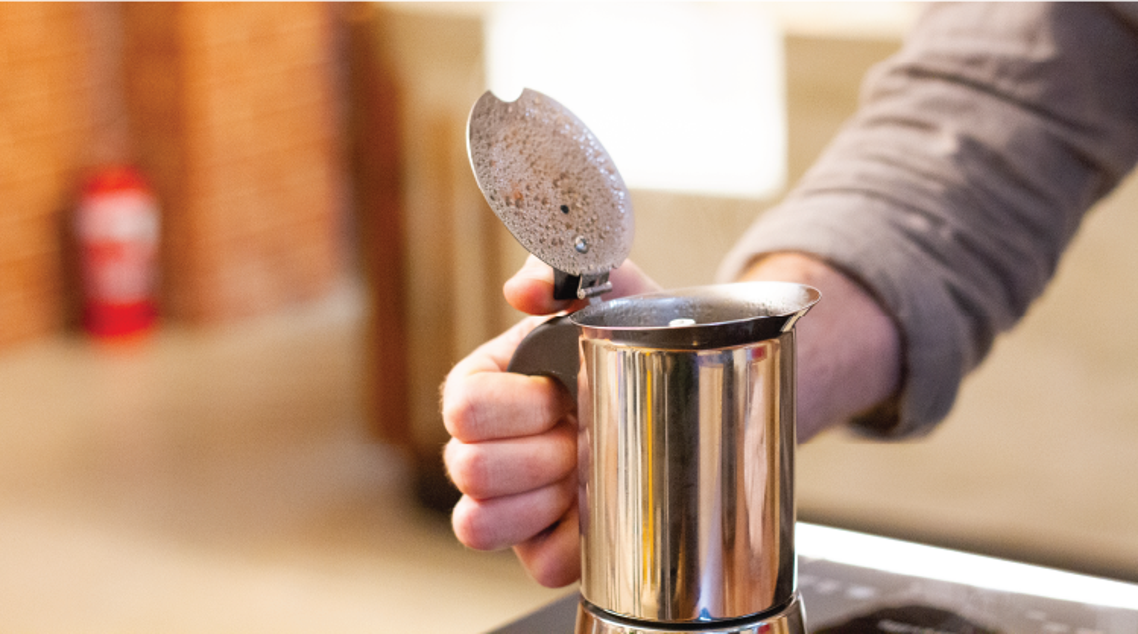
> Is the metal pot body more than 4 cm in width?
yes
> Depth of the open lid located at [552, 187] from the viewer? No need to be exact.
The distance between the camera and the open lid located at [552, 187] comes out to 55 cm.
